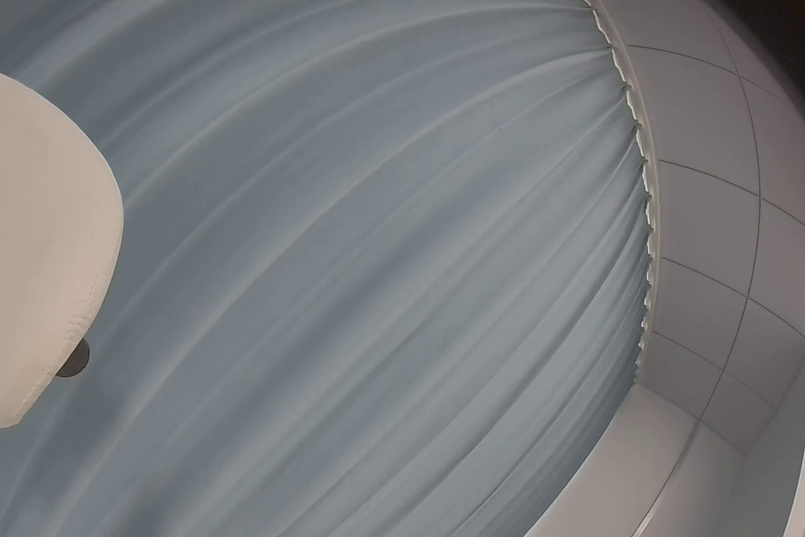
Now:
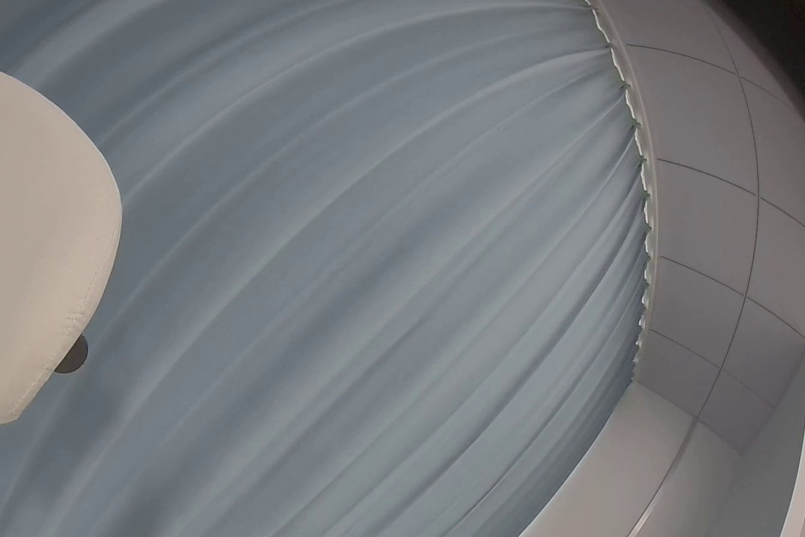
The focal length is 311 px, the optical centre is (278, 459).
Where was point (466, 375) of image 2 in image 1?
[468, 379]
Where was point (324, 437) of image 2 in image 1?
[326, 441]
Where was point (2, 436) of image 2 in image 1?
[3, 440]
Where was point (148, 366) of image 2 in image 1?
[150, 369]
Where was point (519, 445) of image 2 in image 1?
[521, 448]
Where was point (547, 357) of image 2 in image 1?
[549, 360]
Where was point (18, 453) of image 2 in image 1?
[20, 455]
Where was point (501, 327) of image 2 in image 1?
[503, 330]
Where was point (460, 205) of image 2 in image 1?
[462, 208]
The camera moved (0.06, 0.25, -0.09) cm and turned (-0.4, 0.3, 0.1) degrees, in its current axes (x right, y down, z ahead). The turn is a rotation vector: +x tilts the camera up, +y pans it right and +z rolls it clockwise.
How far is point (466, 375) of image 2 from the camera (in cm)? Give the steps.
In image 1: (468, 379)
Lens distortion: too large to triangulate
Depth by eye ≈ 69.5 cm
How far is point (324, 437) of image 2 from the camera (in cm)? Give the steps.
In image 1: (326, 441)
Lens distortion: small
Without the rotation = (326, 441) rotated by (0.4, -0.3, -0.1) degrees = (324, 439)
Shift in y = 439 − 437 = 2 px, too small to triangulate
Depth by eye ≈ 67.1 cm
